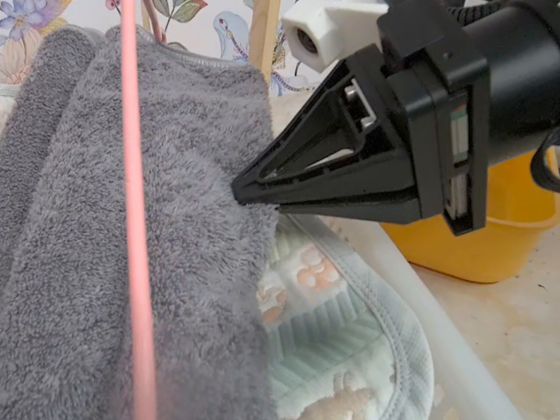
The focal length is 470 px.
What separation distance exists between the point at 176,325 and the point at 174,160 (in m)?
0.103

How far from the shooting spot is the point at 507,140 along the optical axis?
0.717 feet

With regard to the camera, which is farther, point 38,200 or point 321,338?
point 321,338

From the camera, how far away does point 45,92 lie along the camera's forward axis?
0.861 ft

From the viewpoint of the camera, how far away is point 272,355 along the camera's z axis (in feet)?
0.771

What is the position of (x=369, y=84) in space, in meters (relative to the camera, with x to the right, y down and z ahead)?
(0.036, -0.052, 0.231)

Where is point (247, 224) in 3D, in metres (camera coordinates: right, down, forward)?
(-0.017, 0.006, 0.229)

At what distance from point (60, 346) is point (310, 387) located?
0.118 meters

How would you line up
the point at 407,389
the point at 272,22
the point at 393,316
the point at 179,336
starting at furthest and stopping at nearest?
the point at 272,22 → the point at 393,316 → the point at 407,389 → the point at 179,336

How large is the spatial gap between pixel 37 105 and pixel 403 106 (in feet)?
0.645

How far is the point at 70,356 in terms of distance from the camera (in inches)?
6.00

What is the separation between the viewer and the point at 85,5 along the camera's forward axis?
0.533 meters

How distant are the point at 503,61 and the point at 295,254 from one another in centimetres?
12.4

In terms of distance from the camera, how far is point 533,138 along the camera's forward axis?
0.221 metres

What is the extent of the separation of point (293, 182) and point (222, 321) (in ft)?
0.262

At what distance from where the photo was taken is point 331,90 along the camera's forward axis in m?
0.238

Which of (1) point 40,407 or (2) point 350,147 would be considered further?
(2) point 350,147

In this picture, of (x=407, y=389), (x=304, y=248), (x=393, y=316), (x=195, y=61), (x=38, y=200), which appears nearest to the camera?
(x=38, y=200)

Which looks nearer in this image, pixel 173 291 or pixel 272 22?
pixel 173 291

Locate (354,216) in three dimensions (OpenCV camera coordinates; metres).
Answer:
(0.031, 0.003, 0.238)

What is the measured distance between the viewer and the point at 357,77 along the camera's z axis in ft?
0.768

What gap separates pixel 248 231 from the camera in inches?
8.90

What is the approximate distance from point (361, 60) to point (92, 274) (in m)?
0.154
